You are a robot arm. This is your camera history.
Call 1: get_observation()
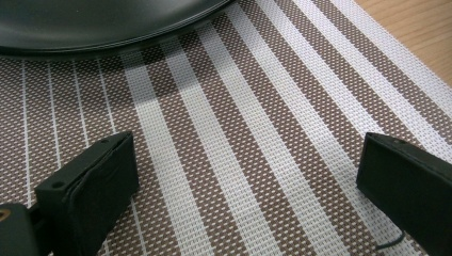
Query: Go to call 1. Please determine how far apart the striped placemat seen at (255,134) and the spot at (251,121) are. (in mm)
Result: 6 mm
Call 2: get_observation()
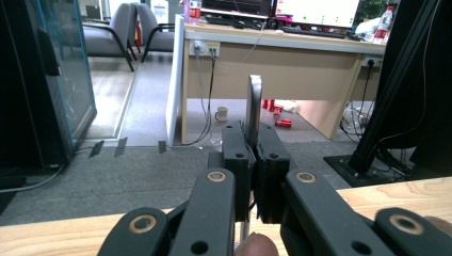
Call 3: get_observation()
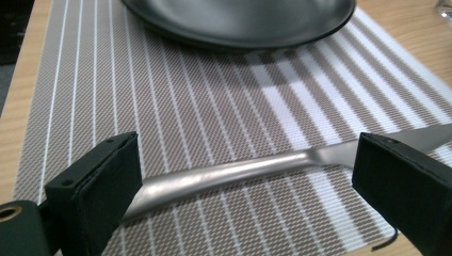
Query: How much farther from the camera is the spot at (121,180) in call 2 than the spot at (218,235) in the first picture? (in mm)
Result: 1114 mm
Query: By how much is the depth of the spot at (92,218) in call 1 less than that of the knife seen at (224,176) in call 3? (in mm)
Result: 63 mm
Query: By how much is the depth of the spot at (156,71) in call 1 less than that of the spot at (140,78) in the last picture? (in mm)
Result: 44 mm
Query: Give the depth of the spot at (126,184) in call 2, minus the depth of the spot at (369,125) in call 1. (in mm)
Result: 1075 mm
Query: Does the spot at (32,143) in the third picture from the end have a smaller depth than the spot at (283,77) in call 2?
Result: Yep
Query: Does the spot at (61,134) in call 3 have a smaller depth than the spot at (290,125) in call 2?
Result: Yep
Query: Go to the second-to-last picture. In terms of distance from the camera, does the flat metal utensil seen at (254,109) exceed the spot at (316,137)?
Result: Nope
